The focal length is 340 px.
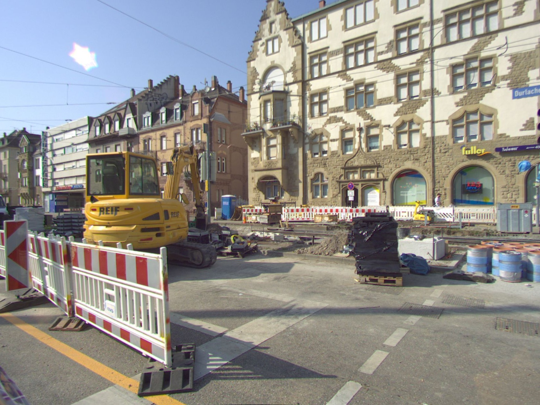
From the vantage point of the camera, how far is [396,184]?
27767 mm

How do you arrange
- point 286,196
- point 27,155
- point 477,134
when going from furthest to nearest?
point 27,155
point 286,196
point 477,134

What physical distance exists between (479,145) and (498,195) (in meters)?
3.56

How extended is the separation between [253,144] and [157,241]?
2924 cm

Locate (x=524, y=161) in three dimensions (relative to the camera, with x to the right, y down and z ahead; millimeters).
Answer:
(14702, -2327, 20032)

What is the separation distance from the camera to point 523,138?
22.5 metres

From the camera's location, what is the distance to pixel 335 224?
1855 cm

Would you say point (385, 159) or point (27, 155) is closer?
point (385, 159)

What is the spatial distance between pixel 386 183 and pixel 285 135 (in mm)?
10550

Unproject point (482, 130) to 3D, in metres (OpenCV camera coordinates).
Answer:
(14.78, -4.89, 23.97)

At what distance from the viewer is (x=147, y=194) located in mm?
6821

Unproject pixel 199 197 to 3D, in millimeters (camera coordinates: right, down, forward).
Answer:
(-2420, -175, 11406)

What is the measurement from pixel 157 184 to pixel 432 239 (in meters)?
6.33

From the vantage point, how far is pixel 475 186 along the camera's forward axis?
24.4m

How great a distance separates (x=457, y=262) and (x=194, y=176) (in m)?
7.73

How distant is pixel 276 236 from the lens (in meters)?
15.5

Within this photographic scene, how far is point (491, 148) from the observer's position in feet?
77.2

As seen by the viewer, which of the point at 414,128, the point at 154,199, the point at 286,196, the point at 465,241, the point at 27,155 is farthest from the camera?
the point at 27,155

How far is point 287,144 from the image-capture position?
32.6 metres

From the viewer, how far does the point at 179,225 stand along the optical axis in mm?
7275

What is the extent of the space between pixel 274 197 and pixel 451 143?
52.9 ft

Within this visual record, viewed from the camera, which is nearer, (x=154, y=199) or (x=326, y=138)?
(x=154, y=199)

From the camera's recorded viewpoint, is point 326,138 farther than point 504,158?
Yes
